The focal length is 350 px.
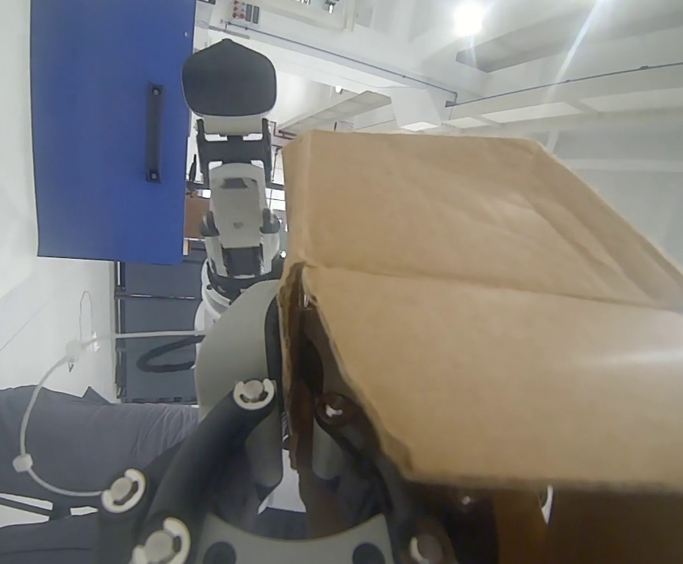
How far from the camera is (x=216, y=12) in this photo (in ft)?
15.794

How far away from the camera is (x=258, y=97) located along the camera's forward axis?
0.232 m

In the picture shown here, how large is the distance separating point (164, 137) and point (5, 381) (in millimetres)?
1857

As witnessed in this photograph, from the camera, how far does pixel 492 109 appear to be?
546.6 centimetres

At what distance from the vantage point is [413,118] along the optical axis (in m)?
6.232

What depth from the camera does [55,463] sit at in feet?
1.783

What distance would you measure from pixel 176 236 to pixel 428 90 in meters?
6.330

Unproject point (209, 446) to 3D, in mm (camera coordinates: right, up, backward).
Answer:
(-28, -35, -70)

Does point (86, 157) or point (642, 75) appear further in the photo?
point (642, 75)

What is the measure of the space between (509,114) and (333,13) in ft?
9.404

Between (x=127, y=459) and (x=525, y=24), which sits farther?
(x=525, y=24)

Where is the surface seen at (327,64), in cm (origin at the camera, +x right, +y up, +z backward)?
(-21.3, 310.6, -526.7)

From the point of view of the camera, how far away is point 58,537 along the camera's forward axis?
0.444 metres

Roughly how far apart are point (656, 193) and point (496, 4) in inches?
120.20

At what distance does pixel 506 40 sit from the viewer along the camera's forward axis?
5.112 metres

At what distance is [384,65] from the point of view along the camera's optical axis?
17.687ft

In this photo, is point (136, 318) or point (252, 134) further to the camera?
point (136, 318)

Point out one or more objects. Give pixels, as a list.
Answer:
- carton (489,310)
